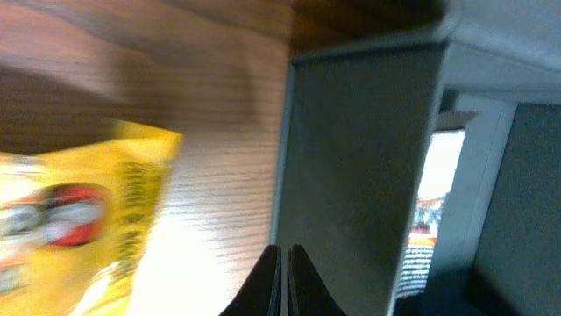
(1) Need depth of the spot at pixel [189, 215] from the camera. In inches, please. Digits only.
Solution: 5.2
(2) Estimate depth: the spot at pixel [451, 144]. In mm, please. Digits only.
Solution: 171
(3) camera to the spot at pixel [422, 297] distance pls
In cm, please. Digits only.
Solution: 21.7
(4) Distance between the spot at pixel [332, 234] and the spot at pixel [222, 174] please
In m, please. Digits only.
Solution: 0.059
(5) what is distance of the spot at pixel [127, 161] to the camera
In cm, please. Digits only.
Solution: 9.4
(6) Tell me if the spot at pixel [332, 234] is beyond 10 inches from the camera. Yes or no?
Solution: No.
